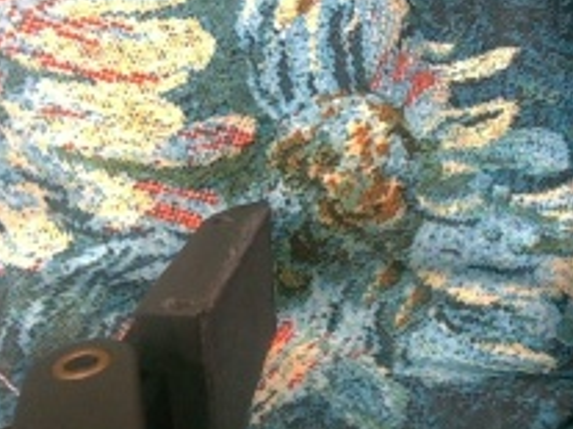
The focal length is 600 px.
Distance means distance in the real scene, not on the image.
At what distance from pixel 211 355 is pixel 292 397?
0.084ft

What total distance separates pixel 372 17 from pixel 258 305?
65 mm

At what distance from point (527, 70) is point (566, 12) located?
0.071 feet

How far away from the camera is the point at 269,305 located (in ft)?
0.31

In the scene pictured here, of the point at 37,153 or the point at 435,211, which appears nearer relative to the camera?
the point at 435,211

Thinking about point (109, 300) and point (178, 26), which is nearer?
point (109, 300)

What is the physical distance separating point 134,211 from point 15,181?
0.080 feet

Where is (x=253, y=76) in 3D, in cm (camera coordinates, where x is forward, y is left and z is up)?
(12.5, 0.6, 2.8)

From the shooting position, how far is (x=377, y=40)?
0.378ft

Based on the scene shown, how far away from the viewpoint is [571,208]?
0.10 m

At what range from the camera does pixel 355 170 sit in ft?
0.33

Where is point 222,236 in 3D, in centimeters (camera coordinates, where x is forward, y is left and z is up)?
(8.7, 0.9, -0.3)

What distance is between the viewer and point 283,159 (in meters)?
0.11

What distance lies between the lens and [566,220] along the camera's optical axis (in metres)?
0.10

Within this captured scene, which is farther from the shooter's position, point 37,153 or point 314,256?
point 37,153

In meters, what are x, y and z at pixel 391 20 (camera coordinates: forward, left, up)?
(0.120, -0.021, 0.039)

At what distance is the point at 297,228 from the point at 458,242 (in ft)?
0.09

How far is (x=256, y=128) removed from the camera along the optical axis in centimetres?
11.7

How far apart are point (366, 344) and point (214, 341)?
0.03 metres

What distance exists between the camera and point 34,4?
130 mm

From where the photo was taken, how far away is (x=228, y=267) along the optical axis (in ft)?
0.26
